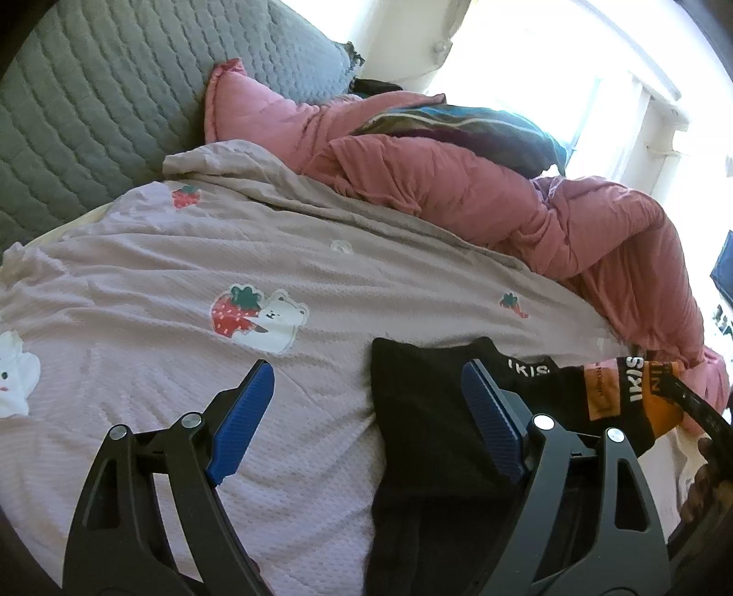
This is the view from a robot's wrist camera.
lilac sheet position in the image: column 161, row 284
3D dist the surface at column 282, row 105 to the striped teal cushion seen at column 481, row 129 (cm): 46.1
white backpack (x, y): No white backpack in view.
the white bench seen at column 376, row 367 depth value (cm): No white bench in view.
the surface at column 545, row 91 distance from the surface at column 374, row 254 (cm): 327.2
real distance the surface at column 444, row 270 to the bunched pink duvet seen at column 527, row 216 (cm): 25.3
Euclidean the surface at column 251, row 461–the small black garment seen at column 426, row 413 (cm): 14.5
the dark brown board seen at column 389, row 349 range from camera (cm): Dark brown board not found.
